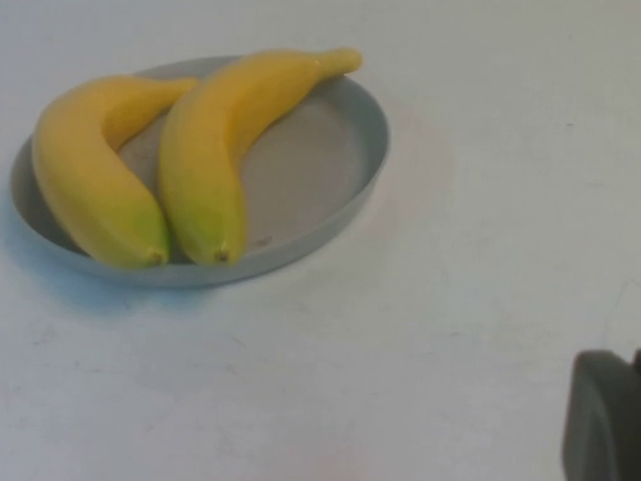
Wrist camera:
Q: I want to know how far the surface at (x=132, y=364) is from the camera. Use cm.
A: 30.6 centimetres
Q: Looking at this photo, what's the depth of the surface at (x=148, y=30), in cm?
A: 53.9 centimetres
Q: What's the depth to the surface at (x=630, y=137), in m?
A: 0.404 metres
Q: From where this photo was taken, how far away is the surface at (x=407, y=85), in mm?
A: 461 millimetres
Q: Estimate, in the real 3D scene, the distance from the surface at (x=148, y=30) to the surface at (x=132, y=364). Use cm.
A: 30.5 centimetres
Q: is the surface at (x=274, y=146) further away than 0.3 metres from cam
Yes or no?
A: yes
